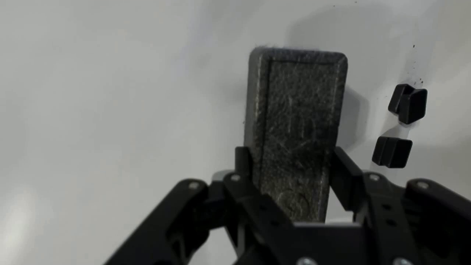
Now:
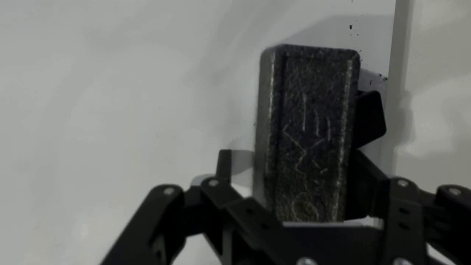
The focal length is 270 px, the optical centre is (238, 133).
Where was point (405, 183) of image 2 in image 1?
on the gripper
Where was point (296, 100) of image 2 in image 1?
moved
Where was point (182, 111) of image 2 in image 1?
hidden
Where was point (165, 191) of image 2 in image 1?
on the gripper
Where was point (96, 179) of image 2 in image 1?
hidden
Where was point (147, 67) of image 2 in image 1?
hidden
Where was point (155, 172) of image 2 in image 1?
hidden
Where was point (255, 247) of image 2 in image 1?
on the gripper
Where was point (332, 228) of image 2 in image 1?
on the gripper
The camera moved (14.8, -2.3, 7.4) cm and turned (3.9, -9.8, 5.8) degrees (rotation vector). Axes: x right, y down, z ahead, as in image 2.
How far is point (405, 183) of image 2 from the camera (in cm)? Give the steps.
In image 1: it moves with the camera, so can't triangulate
Depth by eye ≈ 12.0 cm
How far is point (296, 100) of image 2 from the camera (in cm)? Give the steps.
In image 1: it moved, so can't triangulate
Depth by eye ≈ 14.9 cm
